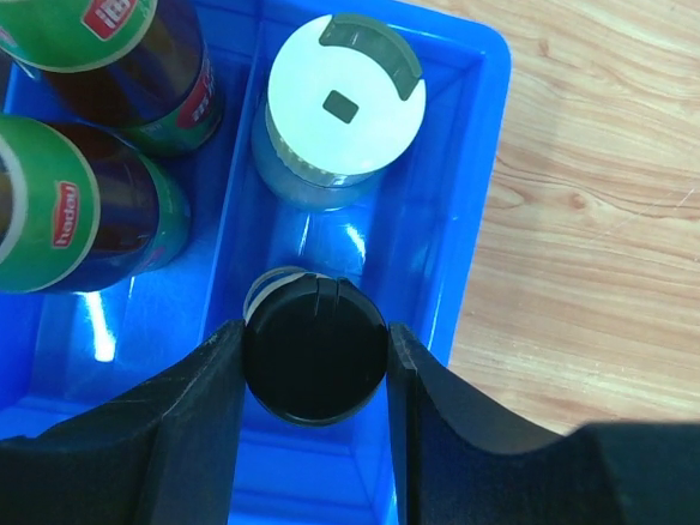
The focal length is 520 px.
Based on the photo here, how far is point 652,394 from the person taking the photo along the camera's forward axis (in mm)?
298

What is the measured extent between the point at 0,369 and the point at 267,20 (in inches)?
7.05

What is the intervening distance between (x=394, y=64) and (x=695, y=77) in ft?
0.756

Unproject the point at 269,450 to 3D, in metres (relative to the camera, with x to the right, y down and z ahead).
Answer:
(-0.038, 0.089, 0.241)

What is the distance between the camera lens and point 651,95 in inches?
11.26

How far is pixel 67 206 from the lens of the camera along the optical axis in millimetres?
109

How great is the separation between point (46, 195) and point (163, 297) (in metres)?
0.157

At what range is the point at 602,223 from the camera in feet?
0.940

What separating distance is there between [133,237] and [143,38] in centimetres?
5.6

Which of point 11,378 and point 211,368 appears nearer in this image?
point 211,368

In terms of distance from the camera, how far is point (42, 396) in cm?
24.4

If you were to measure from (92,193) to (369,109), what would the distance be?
0.079 m

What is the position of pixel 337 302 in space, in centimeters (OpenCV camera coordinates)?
(-0.3, 1.1, 13.6)

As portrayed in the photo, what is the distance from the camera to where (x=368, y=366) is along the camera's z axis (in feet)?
0.458

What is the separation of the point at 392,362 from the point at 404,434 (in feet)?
0.086

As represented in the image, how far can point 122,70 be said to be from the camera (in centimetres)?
12.8

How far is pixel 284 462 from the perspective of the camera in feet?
0.759

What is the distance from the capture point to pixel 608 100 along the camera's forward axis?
28.3 cm

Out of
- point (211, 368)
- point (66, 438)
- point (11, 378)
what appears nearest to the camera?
point (66, 438)

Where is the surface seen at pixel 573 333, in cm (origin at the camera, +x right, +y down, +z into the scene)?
(12.4, 4.0, 28.9)

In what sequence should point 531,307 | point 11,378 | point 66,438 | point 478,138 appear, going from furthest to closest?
point 531,307 > point 11,378 > point 478,138 > point 66,438

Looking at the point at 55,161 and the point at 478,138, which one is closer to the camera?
the point at 55,161

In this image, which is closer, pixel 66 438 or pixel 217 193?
pixel 66 438
